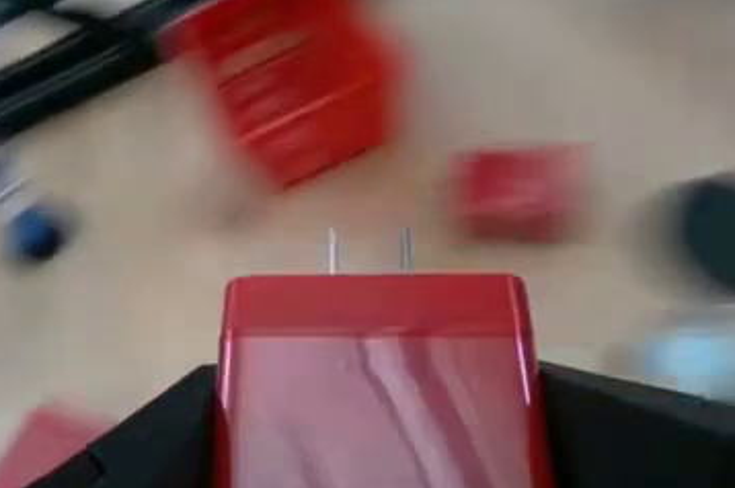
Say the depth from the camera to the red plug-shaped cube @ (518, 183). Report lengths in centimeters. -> 32.9 cm
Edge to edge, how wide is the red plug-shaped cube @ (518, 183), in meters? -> 0.047 m
